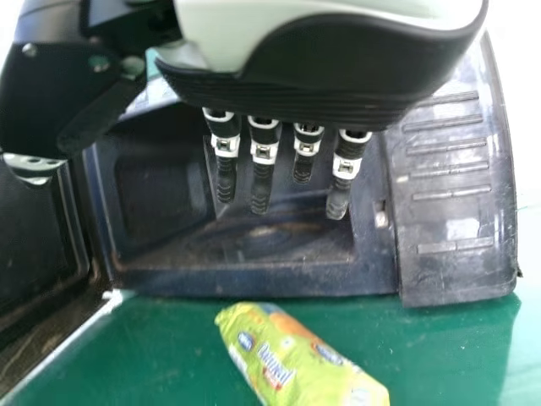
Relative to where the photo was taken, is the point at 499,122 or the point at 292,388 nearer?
the point at 292,388

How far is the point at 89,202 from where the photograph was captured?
350 mm

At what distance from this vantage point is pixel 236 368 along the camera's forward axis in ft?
0.70

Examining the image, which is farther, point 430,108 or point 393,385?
point 430,108

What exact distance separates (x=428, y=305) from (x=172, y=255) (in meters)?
0.32

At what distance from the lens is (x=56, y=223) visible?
0.29 m

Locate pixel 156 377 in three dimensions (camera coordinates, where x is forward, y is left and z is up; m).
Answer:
(0.208, 0.103, -0.159)

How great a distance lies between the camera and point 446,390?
14.8 cm

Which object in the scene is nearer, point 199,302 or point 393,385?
point 393,385

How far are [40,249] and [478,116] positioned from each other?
0.44m

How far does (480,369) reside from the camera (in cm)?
15.5

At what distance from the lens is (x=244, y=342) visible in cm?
18.3

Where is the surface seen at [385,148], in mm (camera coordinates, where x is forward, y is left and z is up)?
(246, -84, 28)

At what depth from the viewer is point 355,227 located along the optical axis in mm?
286

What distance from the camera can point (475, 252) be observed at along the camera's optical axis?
8.67 inches

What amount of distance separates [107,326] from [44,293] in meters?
0.08

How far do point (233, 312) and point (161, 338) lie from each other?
109mm

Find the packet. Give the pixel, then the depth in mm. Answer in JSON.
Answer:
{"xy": [292, 356], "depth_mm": 148}
